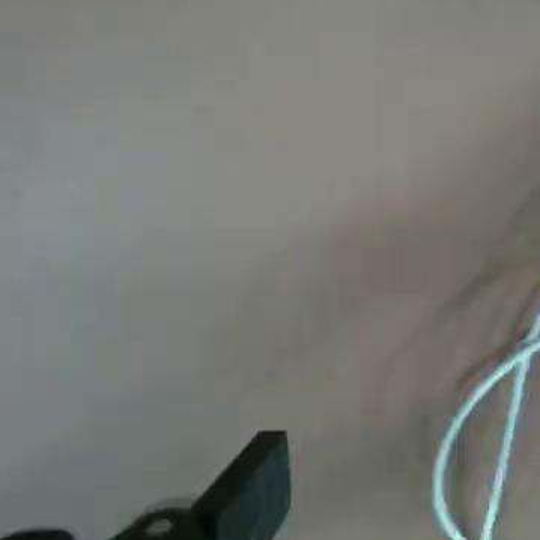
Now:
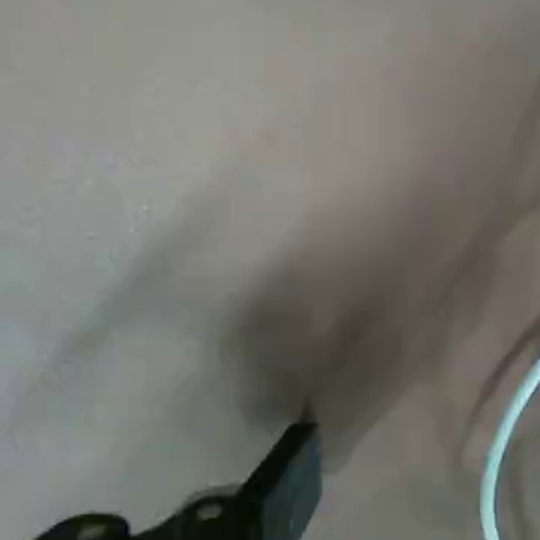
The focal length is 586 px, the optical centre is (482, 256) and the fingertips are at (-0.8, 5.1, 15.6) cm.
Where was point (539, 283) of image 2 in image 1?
[500, 325]
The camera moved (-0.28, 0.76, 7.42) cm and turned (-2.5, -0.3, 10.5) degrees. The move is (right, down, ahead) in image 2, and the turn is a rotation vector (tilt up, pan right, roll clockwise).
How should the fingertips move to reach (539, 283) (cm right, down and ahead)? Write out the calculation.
Match in image 1: (500, 325)
Lens distortion: small
Without the rotation = (500, 325) rotated by (2.5, 0.3, -10.5) degrees = (513, 295)
Disparity in x = 513 - 539 = -26 px
Pixels from centre = 513 - 482 = 31 px
Depth = (focal length * move right - pixels from centre * move ahead) / disparity = (586 * (-0.28) - 31 * 7.42) / (-26) = (-164.08 - 230.02) / (-26) = -394.1 / (-26) = 15.2 cm
Right of the camera = (x - centre x) * depth / focal length = (539 - 482) * 15.2 / 586 = 1.5 cm
Down from the camera = (y - centre y) * depth / focal length = (283 - 256) * 15.2 / 586 = 0.7 cm
From the fingertips = (right, down, depth) - fingertips = (1.5, 0.7, 15.2) - (-0.8, 5.1, 15.6) = (2.3, -4.4, -0.4) cm
Would the fingertips close on that exact spot? no
